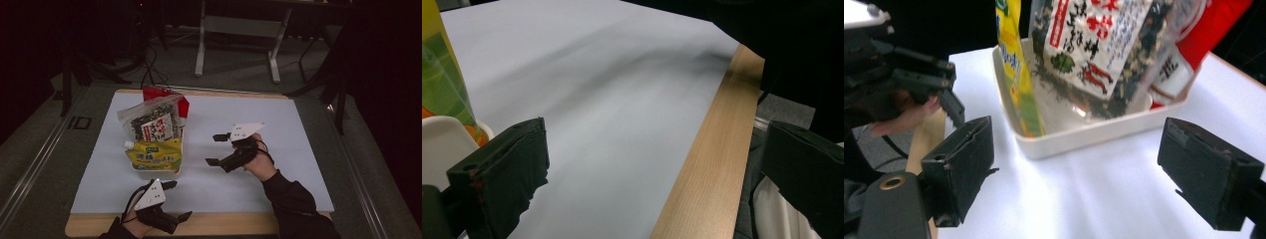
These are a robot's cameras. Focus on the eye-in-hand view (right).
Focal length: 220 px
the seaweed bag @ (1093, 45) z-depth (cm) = 23
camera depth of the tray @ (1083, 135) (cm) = 24
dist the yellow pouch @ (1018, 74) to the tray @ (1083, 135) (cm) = 10
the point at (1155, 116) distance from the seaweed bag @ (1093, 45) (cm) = 11
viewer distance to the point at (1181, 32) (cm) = 20
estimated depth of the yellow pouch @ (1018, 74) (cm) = 20
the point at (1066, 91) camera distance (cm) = 28
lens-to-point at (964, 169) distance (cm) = 7
